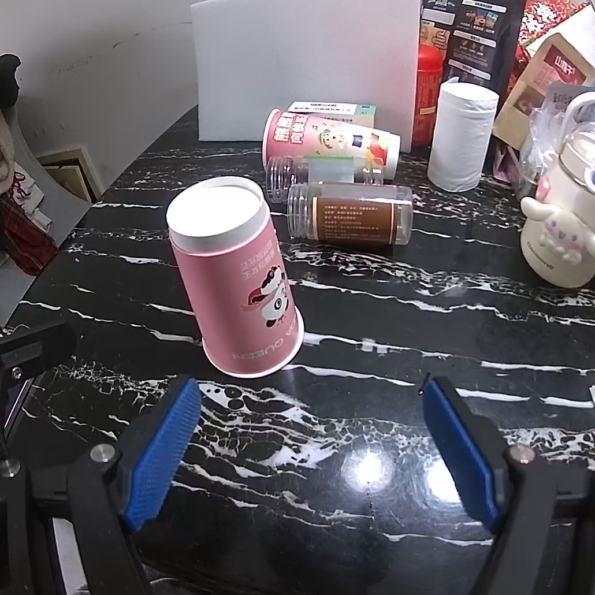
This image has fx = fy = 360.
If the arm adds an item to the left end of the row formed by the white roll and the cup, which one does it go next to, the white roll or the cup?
the cup

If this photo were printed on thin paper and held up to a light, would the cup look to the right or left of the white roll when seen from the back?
right

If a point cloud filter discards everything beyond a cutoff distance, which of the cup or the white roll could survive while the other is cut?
the cup

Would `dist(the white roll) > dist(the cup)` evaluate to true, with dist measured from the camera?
yes

